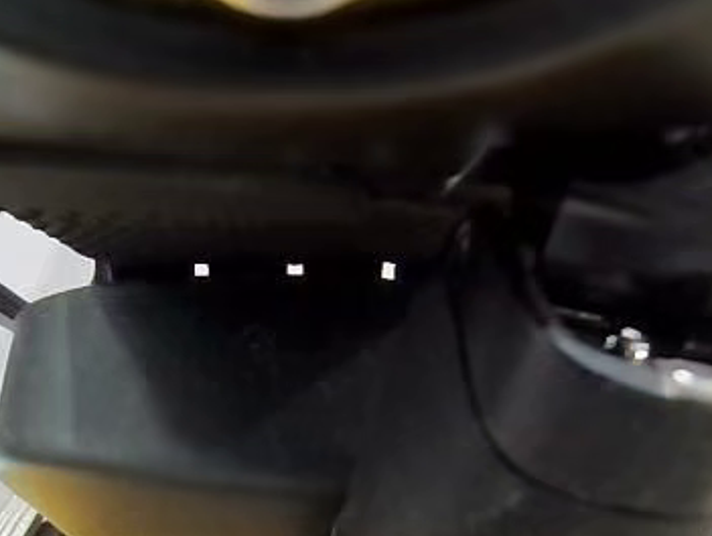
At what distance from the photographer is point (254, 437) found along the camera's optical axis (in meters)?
0.080

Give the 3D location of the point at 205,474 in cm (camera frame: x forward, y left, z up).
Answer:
(7.9, 2.1, -2.8)

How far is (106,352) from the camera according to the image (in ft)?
0.271

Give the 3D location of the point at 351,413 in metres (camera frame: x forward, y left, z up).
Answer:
(0.081, 0.001, -0.019)

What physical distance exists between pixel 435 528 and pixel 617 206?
40 mm

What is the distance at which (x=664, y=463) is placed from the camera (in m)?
0.062

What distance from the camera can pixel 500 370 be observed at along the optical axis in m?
0.067

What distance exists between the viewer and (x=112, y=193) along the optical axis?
0.064 metres

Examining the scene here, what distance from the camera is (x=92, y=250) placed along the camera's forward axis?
8.0 centimetres

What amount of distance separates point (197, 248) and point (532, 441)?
47 mm

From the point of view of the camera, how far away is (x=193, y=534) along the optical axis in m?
0.088

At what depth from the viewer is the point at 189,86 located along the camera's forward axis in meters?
0.055

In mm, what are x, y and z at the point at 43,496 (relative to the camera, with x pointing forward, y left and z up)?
(86, 48, -35)

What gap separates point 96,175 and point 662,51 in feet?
0.169

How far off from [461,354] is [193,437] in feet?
0.124

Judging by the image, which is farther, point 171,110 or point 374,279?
point 374,279

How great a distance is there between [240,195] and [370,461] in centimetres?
3.8

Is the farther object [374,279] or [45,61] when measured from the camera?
[374,279]

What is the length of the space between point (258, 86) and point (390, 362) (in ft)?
0.128

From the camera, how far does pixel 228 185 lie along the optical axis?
0.064 metres

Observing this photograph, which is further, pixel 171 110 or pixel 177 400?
pixel 177 400
